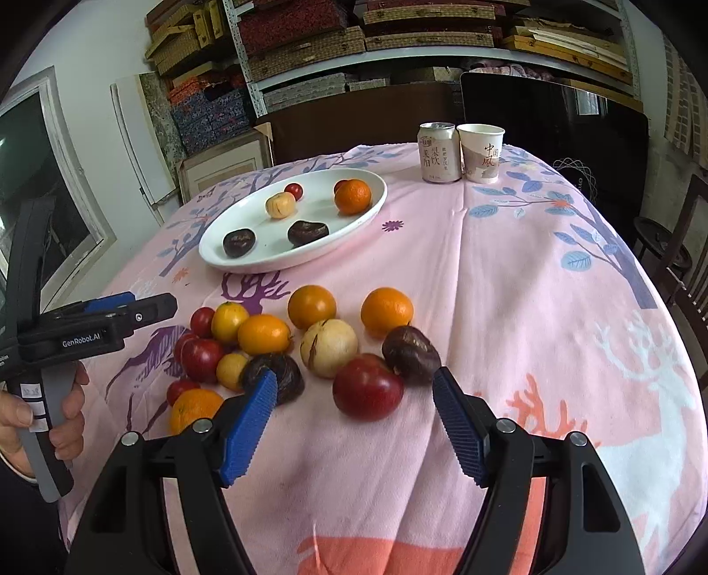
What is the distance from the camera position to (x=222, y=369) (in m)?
0.181

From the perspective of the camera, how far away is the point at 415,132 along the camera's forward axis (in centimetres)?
95.5

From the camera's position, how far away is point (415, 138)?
97.5 cm

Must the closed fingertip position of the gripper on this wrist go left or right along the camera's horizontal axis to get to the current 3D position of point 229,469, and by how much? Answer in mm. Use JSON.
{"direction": "left", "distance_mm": 37}

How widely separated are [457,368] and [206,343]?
18.6cm

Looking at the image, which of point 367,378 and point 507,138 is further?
point 507,138

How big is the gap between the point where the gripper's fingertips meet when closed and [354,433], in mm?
49

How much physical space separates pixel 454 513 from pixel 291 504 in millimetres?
91

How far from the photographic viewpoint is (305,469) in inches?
5.50

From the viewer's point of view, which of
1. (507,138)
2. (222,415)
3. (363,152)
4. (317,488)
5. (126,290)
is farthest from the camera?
(507,138)

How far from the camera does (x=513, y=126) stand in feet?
2.475

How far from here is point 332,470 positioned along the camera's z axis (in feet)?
0.449

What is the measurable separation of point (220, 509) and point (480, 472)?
70mm

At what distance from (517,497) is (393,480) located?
10.0 centimetres

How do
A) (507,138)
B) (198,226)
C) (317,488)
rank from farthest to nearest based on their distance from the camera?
(507,138) > (198,226) > (317,488)

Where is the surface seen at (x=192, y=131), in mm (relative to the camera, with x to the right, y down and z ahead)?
(-954, -995, 1145)

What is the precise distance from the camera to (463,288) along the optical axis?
0.708 feet

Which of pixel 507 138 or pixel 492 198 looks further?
pixel 507 138

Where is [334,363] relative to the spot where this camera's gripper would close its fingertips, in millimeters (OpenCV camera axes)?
(-15, 3, 42)

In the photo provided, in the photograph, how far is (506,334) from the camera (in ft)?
0.566

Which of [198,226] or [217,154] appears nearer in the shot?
[198,226]

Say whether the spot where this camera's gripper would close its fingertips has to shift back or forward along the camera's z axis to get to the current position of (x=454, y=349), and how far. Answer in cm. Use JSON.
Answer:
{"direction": "forward", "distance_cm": 4.8}

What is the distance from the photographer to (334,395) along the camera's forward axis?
0.495ft

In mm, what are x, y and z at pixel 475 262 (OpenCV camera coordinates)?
(111, -36, 234)

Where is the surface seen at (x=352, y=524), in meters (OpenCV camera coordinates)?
(-0.002, 0.119, 0.110)

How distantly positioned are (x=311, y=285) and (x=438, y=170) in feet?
0.928

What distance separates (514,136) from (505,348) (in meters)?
1.046
